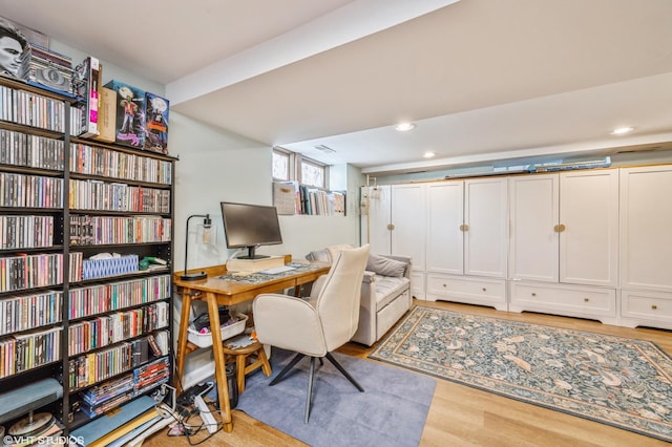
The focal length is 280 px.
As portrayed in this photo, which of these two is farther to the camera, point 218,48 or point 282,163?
point 282,163

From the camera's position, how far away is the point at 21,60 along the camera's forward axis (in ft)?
4.04

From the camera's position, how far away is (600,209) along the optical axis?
330 cm

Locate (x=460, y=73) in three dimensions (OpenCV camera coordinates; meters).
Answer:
(0.65, -0.78, 1.48)

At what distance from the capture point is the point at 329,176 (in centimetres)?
440

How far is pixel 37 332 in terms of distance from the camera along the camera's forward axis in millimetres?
1288

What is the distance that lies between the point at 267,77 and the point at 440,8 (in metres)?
0.88

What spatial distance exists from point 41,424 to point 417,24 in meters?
2.39

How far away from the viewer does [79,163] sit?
140 cm

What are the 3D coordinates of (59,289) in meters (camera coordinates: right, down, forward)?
(-1.33, 0.31, 1.36)

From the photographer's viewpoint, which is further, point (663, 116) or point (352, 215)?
point (352, 215)

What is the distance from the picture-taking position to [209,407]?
1.79 meters

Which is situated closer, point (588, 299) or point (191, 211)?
point (191, 211)

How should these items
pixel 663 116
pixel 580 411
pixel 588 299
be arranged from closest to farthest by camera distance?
1. pixel 580 411
2. pixel 663 116
3. pixel 588 299

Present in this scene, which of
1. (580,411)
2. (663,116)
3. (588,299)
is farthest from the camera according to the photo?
(588,299)

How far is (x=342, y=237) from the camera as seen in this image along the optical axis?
4.22 m

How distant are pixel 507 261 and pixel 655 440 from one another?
2396 mm

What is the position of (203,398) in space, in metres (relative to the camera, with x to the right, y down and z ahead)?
(-0.89, 1.17, 1.89)

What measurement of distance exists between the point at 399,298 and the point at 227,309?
1928 mm

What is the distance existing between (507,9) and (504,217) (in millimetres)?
3246

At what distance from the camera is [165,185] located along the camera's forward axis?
1.78 metres

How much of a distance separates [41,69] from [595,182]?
480cm

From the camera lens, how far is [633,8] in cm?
103
